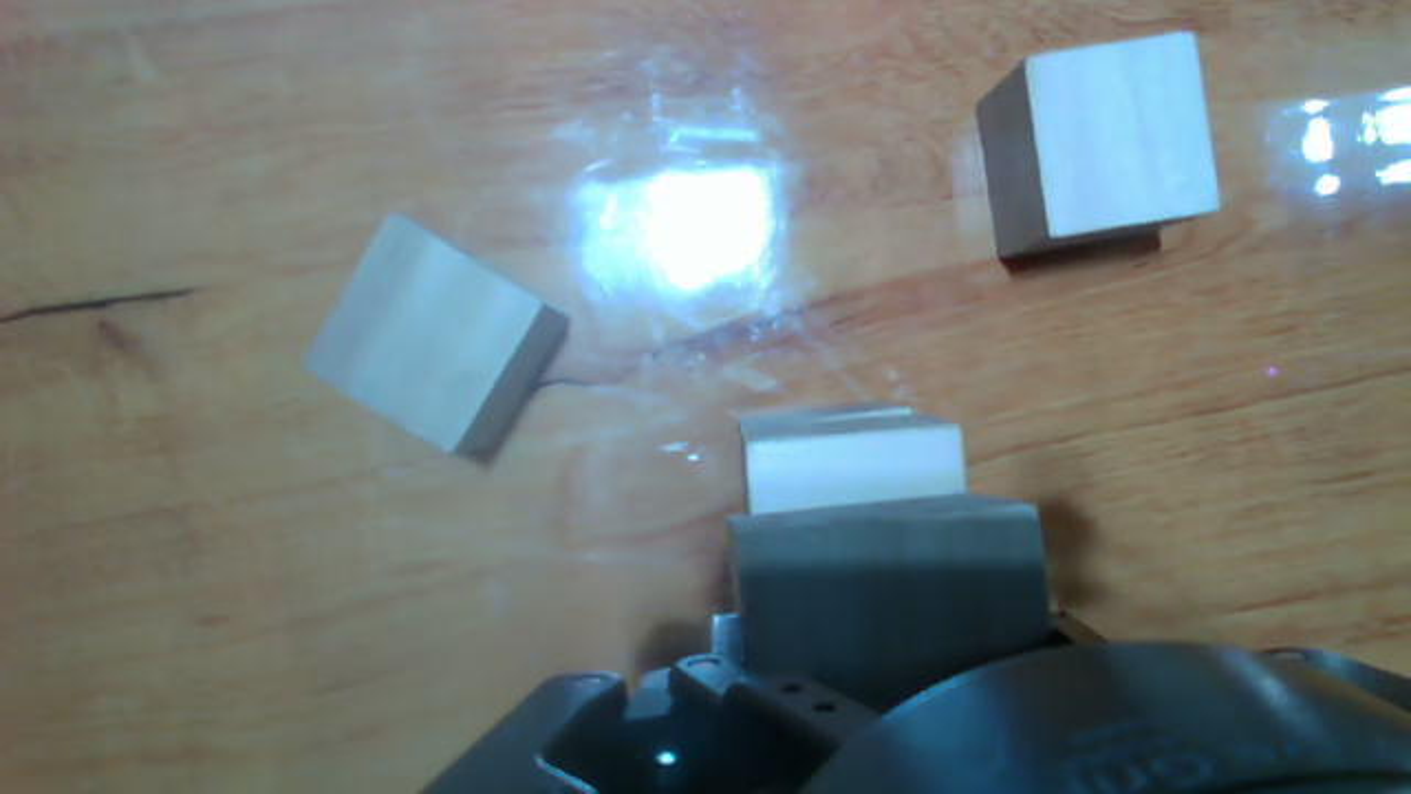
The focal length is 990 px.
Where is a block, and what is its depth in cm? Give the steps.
Position in the image: (1094, 124)
Opposite edges: (986, 161), (1206, 127)
Size in pixels = √((1206 - 986)² + (161 - 127)²) = 223 px
True size ≈ 7.5 cm
Distance = focal length · true size / size in pixels = 990 · 7.5 / 223 = 33.3 cm
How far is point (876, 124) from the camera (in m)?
0.391
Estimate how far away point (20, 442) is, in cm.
39.0
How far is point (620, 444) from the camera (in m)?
0.393
